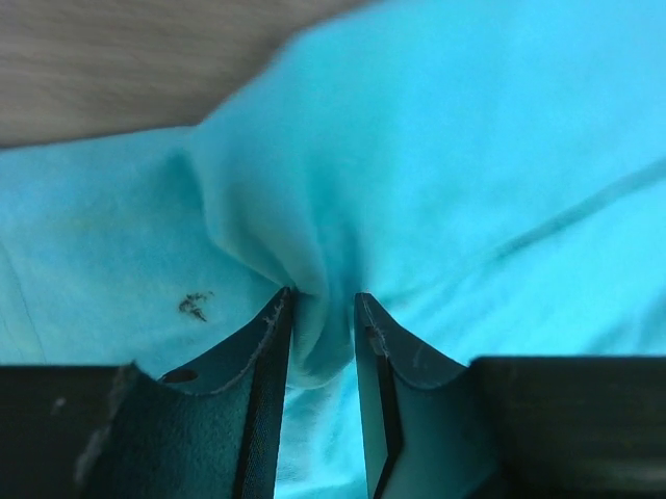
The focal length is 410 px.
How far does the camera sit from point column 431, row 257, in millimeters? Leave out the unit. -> 163
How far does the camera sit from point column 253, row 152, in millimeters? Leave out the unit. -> 129
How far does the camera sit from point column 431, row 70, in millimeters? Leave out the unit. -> 143
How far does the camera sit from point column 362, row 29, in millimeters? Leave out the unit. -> 130
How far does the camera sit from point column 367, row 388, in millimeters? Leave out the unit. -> 95
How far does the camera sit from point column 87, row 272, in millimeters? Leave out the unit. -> 130
